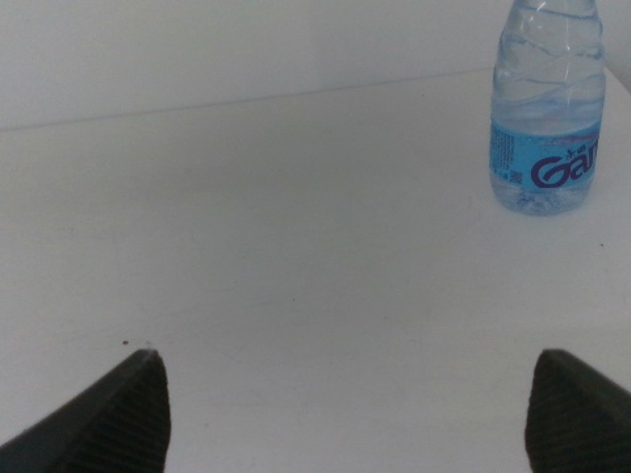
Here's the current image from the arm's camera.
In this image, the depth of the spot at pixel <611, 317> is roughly 32.1 centimeters.
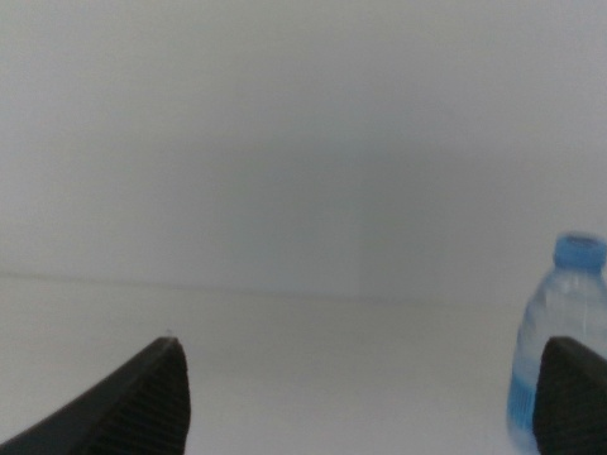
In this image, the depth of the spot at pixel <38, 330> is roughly 55.1 centimeters.
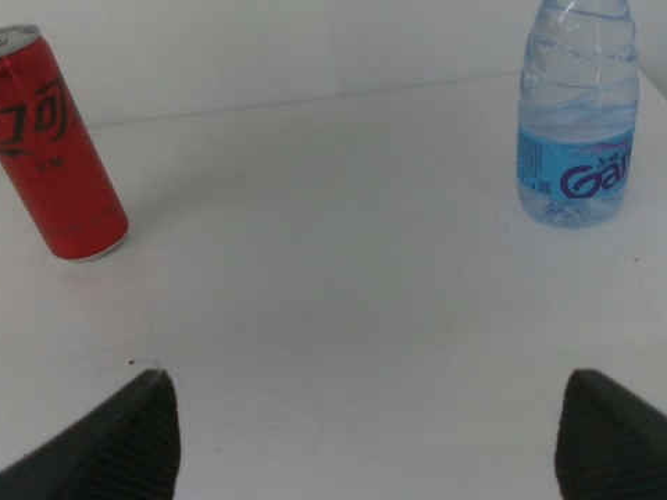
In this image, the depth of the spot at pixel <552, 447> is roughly 27.4 centimeters.
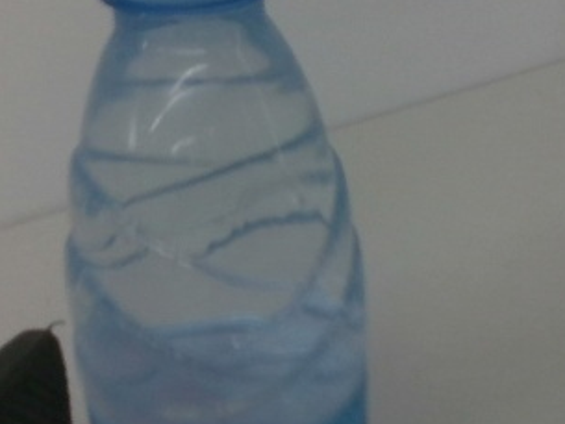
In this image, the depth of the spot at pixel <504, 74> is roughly 46.7 centimeters.
